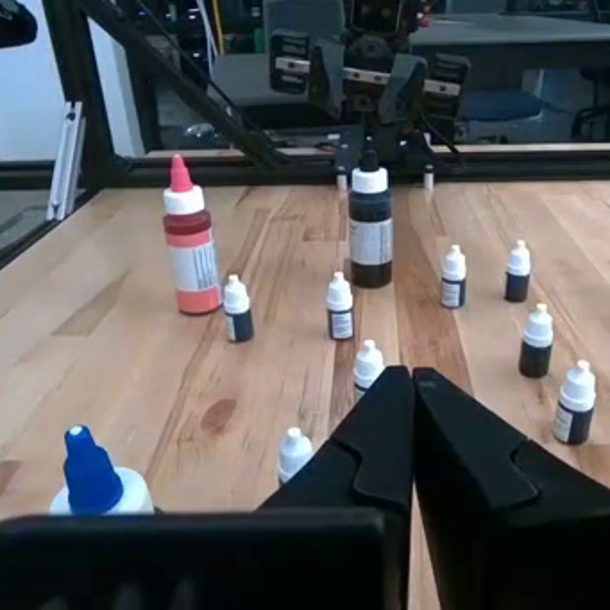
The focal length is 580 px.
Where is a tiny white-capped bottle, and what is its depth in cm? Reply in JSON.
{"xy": [340, 299], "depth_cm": 39.9}
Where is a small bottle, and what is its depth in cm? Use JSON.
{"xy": [578, 389], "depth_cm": 29.8}
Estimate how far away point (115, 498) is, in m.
0.16
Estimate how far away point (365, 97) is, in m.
0.53
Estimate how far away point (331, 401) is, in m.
0.35
